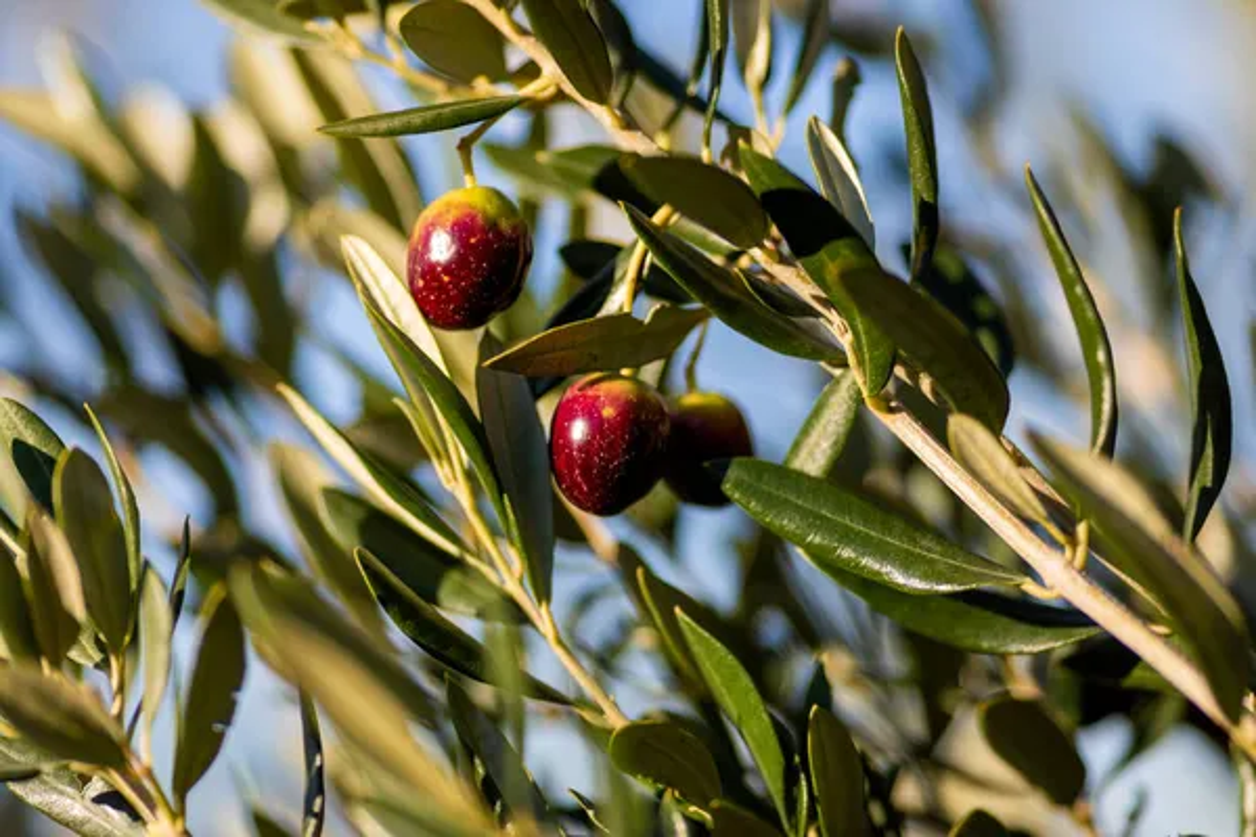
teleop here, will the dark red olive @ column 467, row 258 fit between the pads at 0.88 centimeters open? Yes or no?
No.
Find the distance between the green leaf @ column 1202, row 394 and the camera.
Roughly 31.0 centimeters.
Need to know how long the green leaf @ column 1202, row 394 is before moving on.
Roughly 4.4 centimeters.
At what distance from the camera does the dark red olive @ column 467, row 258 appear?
Roughly 34.6 centimeters.
